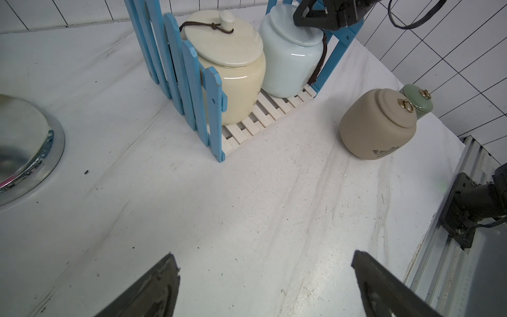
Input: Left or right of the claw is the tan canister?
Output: right
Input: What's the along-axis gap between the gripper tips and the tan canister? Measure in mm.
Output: 243 mm
